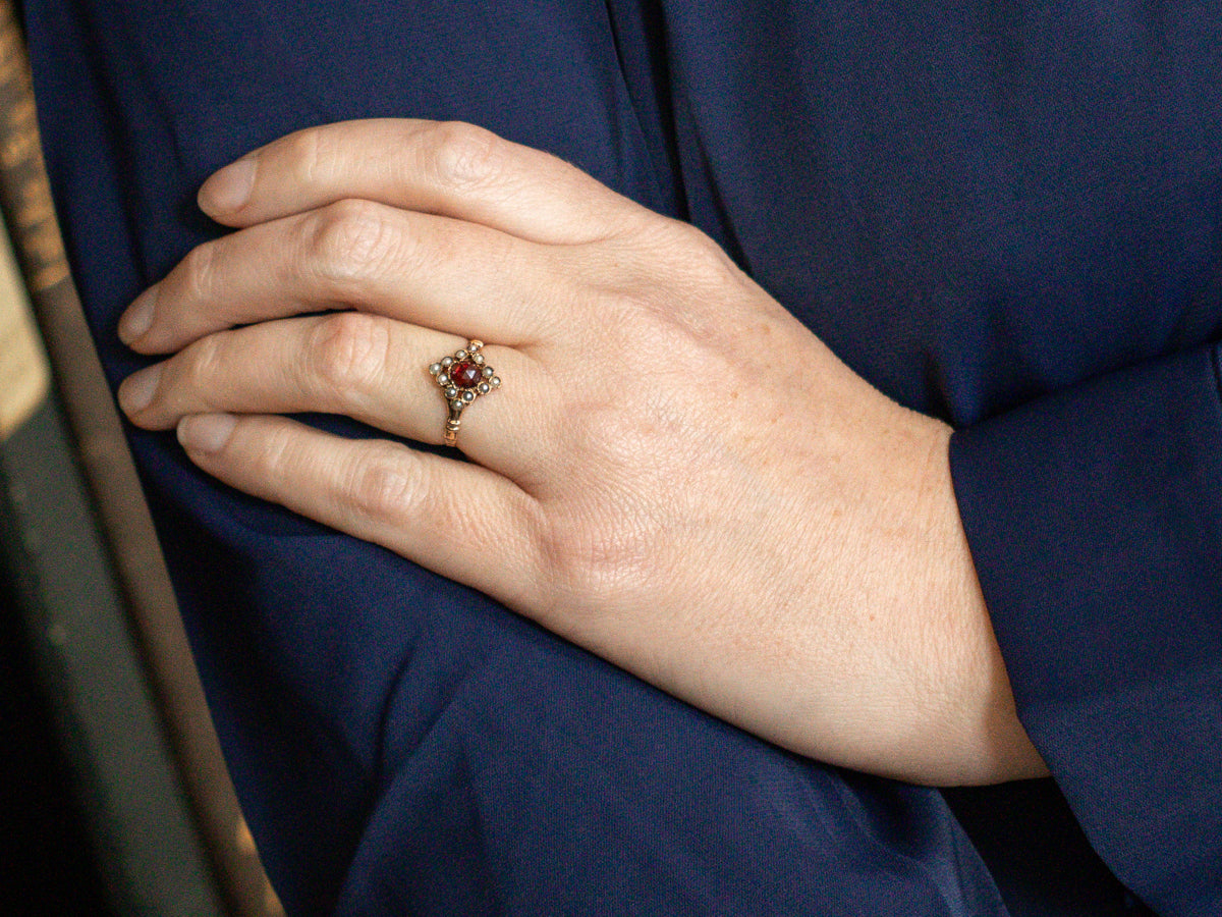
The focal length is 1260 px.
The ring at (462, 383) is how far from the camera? 22.2 cm
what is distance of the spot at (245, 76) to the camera 23.4 cm
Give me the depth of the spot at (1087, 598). 21.5 cm
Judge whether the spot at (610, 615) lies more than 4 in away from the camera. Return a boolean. true
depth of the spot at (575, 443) 22.2 cm
